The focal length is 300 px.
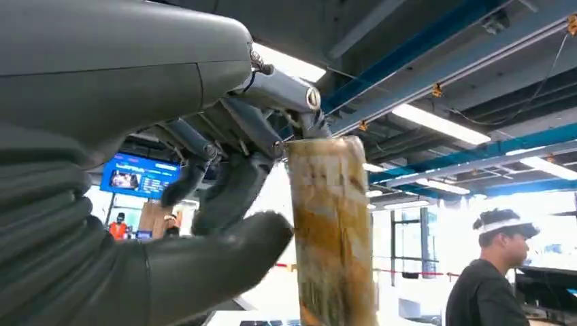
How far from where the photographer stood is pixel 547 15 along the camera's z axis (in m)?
1.929

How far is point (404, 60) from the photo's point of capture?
2346mm

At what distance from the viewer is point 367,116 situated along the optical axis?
3.248 meters

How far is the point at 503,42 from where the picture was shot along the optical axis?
6.965 ft

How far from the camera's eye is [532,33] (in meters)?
1.975

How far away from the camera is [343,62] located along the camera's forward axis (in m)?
2.929

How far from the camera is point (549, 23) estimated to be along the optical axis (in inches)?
74.97

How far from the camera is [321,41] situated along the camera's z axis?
9.151ft
